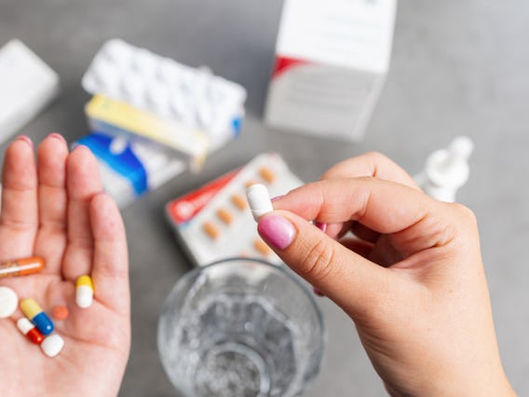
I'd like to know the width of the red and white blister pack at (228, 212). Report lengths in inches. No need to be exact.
Best guess: 3 in.
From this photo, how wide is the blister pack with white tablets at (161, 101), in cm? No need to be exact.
Something like 5 cm.
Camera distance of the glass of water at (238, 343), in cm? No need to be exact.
That's 50 cm.
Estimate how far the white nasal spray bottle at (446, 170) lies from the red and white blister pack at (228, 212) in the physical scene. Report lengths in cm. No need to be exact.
Close to 14 cm.
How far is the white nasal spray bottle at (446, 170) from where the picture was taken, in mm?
About 484 mm.
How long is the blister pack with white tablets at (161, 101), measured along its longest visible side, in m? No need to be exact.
It measures roughly 0.11 m.
